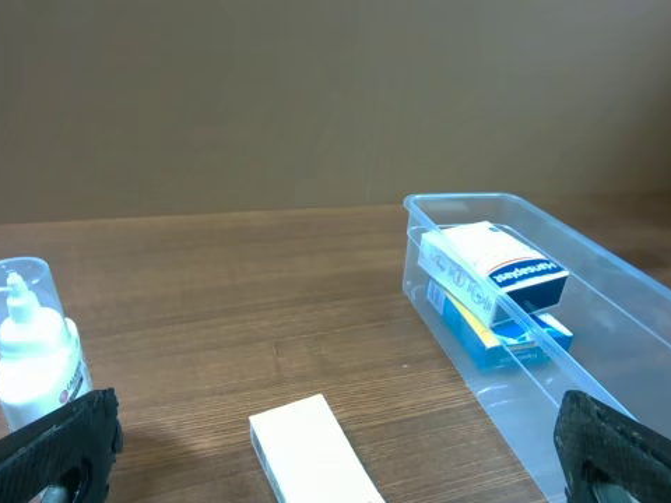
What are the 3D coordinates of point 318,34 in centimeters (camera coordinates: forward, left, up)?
(52.7, 2.0, 25.3)

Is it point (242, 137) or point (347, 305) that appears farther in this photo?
point (242, 137)

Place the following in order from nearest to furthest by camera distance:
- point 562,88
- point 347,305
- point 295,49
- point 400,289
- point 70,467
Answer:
point 70,467 < point 347,305 < point 400,289 < point 295,49 < point 562,88

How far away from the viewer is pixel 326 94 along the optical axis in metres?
0.564

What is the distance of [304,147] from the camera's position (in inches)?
23.27

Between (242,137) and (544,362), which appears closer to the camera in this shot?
(544,362)

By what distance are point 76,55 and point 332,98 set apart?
28.3 cm

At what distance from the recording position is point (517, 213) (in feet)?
1.491

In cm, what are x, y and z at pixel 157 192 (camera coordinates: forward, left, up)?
(56.5, 22.1, 7.4)

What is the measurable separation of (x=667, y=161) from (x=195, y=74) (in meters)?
0.806

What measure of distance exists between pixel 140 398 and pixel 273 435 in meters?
0.111

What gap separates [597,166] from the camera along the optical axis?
0.757 metres

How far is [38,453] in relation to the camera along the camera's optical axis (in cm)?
7.1

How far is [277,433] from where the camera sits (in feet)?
0.906

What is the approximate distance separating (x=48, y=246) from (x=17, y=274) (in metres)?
0.337

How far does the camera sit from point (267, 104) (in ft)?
1.804

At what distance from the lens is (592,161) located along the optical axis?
0.747 meters
